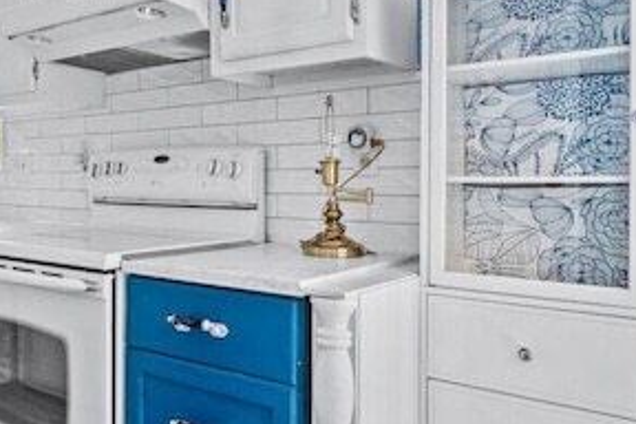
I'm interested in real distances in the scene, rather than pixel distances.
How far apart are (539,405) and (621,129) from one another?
601 mm

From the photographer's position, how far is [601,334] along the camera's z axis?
4.98 ft

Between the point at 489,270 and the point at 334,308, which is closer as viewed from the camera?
the point at 334,308

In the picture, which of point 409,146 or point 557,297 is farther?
point 409,146

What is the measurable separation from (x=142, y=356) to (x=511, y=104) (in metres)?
1.07

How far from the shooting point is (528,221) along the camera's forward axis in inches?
66.4

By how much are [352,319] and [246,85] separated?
3.55ft

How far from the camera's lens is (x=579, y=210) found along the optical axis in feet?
5.34

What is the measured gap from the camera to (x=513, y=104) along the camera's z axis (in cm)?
172

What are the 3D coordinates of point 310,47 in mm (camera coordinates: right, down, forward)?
(-27, -422, 1805)

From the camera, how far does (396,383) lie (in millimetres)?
1635

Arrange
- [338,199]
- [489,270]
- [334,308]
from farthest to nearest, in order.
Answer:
[338,199] > [489,270] > [334,308]

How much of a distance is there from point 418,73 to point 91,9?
1064 millimetres

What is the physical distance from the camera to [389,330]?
1.60 meters

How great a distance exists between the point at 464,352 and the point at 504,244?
27 centimetres

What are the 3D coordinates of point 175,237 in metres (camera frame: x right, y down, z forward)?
(-0.48, 0.08, 2.28)

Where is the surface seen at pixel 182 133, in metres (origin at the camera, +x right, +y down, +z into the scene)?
(-0.50, -0.29, 2.50)

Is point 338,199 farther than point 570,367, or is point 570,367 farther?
point 338,199

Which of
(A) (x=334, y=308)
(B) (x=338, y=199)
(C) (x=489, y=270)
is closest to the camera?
(A) (x=334, y=308)

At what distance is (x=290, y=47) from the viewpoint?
1829mm

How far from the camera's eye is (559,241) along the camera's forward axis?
1650 millimetres

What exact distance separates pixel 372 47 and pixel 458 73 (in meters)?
0.21

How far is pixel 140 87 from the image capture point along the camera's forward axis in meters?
2.61
